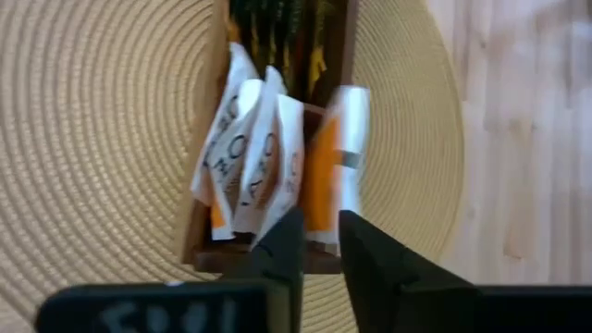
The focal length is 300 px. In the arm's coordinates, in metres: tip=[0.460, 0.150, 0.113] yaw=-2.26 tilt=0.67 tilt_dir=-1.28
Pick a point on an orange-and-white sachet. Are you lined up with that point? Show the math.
Orange-and-white sachet: pixel (330, 166)
Going straight down, the gripper lands at: (313, 222)
Error right in the picture ~ 0.006 m
Error up in the picture ~ 0.022 m
Picture right, in the arm's axes = (cos(yaw), sin(yaw)) = (cos(-2.26), sin(-2.26)) = (-0.636, -0.772)
Picture up, in the arm's axes = (-sin(yaw), cos(yaw)) = (0.772, -0.636)
Move = error right * picture right + error up * picture up = 0.006 * (-0.636, -0.772) + 0.022 * (0.772, -0.636) = (0.013, -0.019) m
New position = tip + move = (0.460, 0.150) + (0.013, -0.019) = (0.473, 0.131) m
Length of the move = sqrt(0.013**2 + (-0.019)**2) = 0.023 m
Lined up (within 0.02 m)? 0.023 >= 0.02, so no
